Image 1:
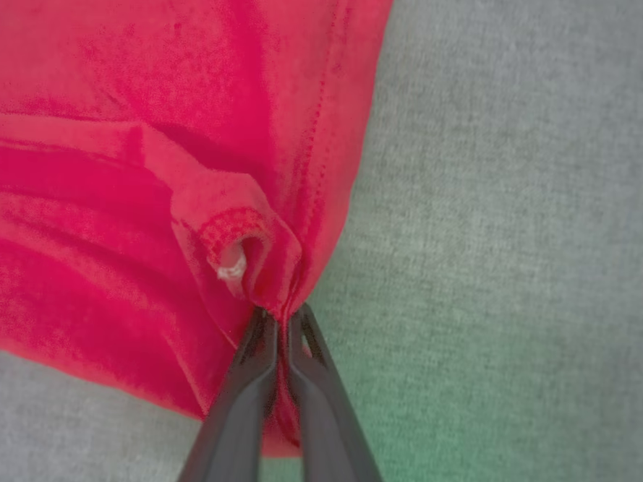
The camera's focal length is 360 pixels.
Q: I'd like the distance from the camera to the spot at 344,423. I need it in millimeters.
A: 61 millimeters
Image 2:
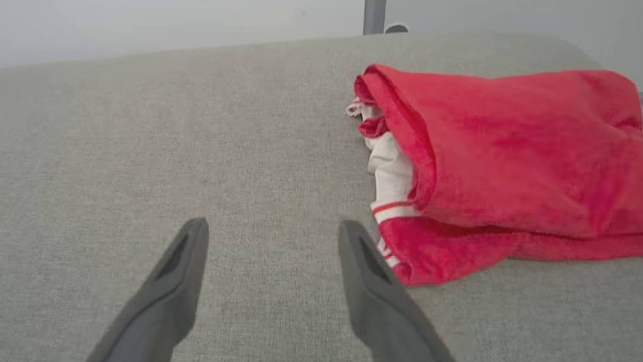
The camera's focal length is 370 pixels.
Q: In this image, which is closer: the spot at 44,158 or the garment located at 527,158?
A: the garment located at 527,158
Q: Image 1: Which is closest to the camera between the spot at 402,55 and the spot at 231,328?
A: the spot at 231,328
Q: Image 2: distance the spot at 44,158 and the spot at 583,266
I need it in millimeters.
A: 414 millimeters
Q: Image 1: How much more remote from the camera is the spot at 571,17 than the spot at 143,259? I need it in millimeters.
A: 30 millimeters
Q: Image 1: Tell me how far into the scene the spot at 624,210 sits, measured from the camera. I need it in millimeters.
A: 119 millimeters
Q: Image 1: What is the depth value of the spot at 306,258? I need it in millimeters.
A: 101 millimeters
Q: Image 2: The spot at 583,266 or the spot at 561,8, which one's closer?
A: the spot at 583,266
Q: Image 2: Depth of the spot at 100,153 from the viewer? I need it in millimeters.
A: 306 millimeters
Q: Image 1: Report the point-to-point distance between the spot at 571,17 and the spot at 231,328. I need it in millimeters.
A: 154 millimeters
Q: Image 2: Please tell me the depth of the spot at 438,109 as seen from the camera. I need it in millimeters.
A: 268 millimeters
